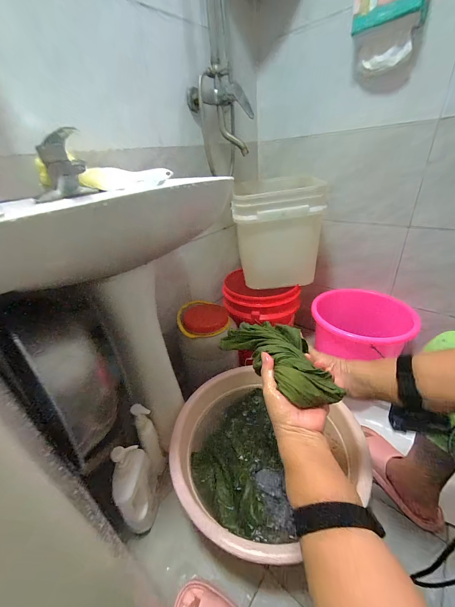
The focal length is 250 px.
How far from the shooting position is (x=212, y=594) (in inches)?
20.75

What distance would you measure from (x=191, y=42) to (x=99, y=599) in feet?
5.016

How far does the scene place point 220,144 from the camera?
0.876m

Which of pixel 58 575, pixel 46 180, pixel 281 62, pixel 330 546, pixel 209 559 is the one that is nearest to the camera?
pixel 330 546

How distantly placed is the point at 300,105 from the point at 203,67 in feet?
2.149

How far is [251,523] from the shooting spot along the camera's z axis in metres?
0.552

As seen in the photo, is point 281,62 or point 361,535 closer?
point 361,535

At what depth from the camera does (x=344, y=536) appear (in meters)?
0.221

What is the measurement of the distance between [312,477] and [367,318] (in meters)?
0.770

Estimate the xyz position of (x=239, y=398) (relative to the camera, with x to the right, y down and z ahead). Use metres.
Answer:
(0.040, 0.314, 0.830)

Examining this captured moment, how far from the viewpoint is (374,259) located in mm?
965

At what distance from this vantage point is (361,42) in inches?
26.55

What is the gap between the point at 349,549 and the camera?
0.696 feet

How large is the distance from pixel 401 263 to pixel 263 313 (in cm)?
52.3

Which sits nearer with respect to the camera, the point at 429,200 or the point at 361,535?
the point at 361,535

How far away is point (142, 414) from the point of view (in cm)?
64.7

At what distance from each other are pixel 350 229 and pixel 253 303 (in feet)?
1.539

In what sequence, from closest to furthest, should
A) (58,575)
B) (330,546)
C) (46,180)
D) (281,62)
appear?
(330,546), (46,180), (58,575), (281,62)

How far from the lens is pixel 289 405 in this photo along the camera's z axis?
34.0 cm

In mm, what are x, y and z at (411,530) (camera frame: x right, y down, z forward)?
(446, 551, 609)

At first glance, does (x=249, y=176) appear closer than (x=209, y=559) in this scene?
No

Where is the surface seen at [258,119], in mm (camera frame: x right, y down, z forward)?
(152, -894, 1216)

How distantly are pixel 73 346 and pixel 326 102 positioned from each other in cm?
144.4
